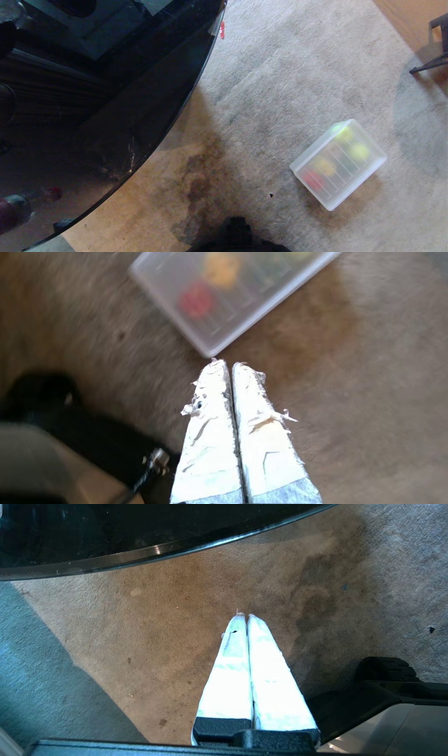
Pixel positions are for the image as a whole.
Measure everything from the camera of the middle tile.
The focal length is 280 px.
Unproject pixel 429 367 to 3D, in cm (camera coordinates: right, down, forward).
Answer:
(37.8, -1.9, 54.1)

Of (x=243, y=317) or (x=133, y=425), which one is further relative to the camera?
(x=133, y=425)

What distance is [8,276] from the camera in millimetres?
492

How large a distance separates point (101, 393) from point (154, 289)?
254 millimetres

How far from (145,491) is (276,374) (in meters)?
0.31

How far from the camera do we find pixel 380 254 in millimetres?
481

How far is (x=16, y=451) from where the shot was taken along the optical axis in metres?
0.31

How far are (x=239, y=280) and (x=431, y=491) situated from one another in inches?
24.15

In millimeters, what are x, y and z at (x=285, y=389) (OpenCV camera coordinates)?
(118, 22, 550)

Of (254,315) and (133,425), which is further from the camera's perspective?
(133,425)

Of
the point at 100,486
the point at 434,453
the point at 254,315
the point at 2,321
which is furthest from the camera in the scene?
the point at 434,453

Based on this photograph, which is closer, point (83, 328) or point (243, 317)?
point (243, 317)

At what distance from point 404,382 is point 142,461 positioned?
1.620 ft

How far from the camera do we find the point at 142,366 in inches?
21.24

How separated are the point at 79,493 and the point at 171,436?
26.4 cm

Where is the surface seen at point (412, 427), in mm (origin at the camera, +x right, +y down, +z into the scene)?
(375, 100, 579)

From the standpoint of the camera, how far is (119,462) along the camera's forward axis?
35.0 cm

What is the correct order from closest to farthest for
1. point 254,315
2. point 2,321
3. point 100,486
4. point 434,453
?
point 100,486 < point 254,315 < point 2,321 < point 434,453

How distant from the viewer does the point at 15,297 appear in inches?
19.78

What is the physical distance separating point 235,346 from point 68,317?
12.57 inches

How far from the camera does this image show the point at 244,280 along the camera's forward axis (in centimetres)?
43.9

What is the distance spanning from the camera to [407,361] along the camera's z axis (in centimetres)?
53.5

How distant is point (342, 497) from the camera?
24.95 inches
